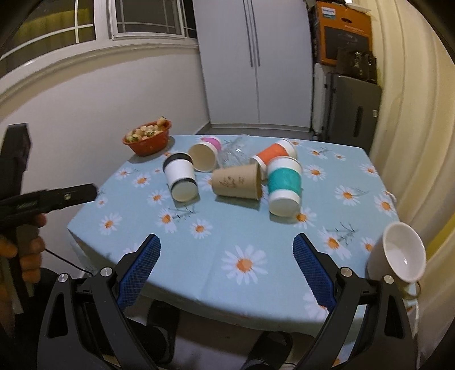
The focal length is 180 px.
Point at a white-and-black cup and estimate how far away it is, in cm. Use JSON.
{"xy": [181, 176], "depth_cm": 33.4}
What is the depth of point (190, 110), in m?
1.408
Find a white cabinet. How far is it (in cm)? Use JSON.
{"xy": [255, 62], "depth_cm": 122.8}
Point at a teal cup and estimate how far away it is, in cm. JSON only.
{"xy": [284, 188], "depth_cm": 27.3}
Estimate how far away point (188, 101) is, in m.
1.359
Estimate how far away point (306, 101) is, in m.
1.327
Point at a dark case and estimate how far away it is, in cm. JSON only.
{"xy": [352, 111], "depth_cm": 82.2}
